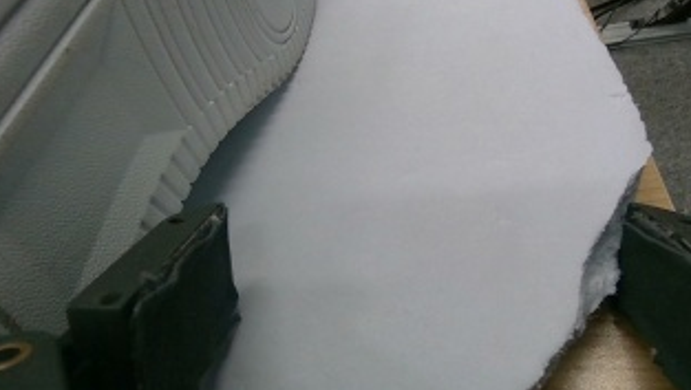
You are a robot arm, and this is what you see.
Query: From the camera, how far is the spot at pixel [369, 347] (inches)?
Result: 3.7 in
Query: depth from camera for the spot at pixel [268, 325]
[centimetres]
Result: 9.1 cm
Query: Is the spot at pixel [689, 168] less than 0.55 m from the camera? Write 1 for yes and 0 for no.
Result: 0
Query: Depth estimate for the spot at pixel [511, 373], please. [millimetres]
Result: 81 mm
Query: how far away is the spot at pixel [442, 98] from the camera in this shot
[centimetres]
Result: 13.5 cm
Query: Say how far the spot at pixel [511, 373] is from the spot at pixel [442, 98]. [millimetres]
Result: 80 mm
